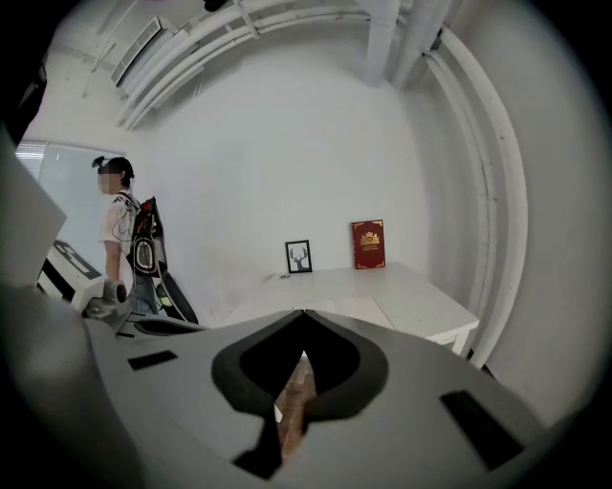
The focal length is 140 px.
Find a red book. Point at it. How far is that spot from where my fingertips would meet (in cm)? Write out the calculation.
Where the fingertips would meet: at (297, 310), depth ~ 10.7 cm
Red book: at (368, 233), depth ~ 77.0 cm
Ahead = object depth - fingertip depth = 77.0 - 10.7 = 66.3 cm
Right of the fingertips ~ 35.3 cm
Down from the fingertips ~ -10.1 cm
Distance = sqrt(ahead**2 + right**2 + down**2) = sqrt(66.3**2 + 35.3**2 + (-10.1)**2) = 75.8 cm
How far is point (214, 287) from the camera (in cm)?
107.5
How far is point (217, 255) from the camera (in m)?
1.028
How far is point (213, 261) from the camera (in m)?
1.042
